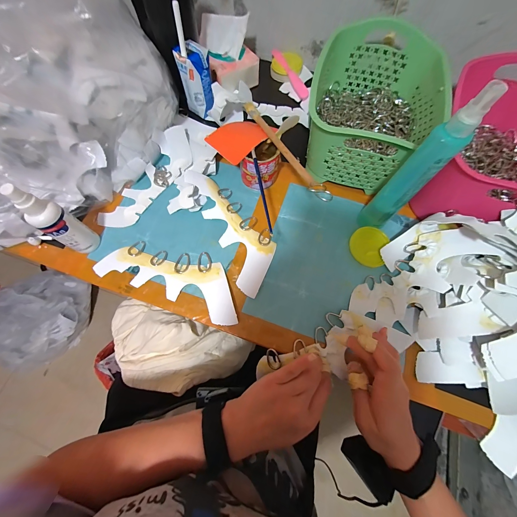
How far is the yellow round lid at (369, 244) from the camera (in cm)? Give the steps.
Edges: (369, 226), (369, 267)
True span: about 6.5 cm
Span in pixels = 267 - 226 = 41 px
Focal length: about 230 px
Depth = focal length * true span / span in pixels = 230 * 6.5 / 41 = 36.5 cm
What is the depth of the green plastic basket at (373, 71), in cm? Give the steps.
Edges: (374, 17), (374, 193)
True span: about 30.2 cm
Span in pixels = 193 - 17 = 176 px
Depth = focal length * true span / span in pixels = 230 * 30.2 / 176 = 39.5 cm
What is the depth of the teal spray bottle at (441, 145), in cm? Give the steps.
Edges: (358, 224), (506, 84)
True span: about 25.3 cm
Span in pixels = sqrt((506 - 358)^2 + (224 - 84)^2) = 204 px
Depth = focal length * true span / span in pixels = 230 * 25.3 / 204 = 28.5 cm
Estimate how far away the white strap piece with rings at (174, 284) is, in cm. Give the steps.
Edges: (95, 264), (237, 322)
True span: about 23.3 cm
Span in pixels = sqrt((237 - 95)^2 + (322 - 264)^2) = 153 px
Depth = focal length * true span / span in pixels = 230 * 23.3 / 153 = 35.0 cm
